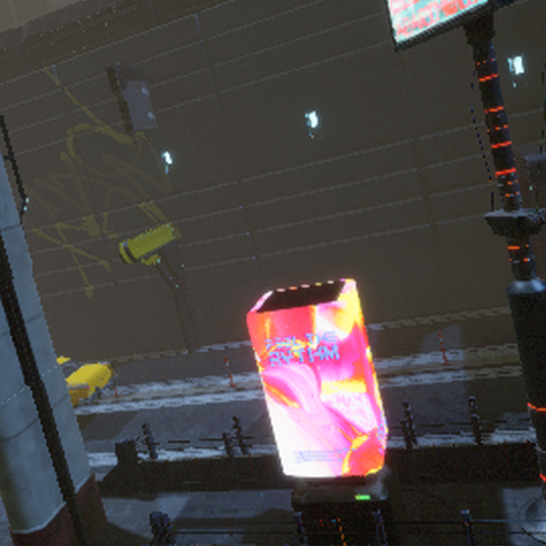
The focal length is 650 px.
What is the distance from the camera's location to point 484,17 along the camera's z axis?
963 cm

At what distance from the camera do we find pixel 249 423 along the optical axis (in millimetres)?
17199

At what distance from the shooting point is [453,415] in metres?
15.6

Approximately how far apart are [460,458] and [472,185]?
11424 mm

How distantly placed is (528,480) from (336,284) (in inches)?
200

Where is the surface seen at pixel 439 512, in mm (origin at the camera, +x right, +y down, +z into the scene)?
(2762, 4156, 12063)

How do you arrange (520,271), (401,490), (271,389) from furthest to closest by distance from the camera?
1. (271,389)
2. (401,490)
3. (520,271)

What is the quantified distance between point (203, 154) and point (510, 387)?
12.8m

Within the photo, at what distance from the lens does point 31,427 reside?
451 inches

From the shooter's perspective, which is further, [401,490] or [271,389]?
[271,389]

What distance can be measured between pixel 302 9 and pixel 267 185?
231 inches

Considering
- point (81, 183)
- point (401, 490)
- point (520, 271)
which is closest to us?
point (520, 271)

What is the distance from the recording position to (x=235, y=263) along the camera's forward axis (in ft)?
78.8

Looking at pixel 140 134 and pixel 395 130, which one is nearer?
pixel 395 130

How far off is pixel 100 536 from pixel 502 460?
787 cm

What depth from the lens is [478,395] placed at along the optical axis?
16408mm

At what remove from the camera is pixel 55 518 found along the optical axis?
1170 cm

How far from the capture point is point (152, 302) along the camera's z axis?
25378 mm

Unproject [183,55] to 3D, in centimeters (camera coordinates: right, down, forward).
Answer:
(-331, -773, 2256)

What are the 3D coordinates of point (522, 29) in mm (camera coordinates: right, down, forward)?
(7100, -7205, 20449)

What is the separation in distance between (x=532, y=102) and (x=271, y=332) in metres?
11.3

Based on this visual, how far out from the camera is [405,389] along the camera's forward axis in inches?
690

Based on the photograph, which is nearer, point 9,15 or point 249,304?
point 249,304
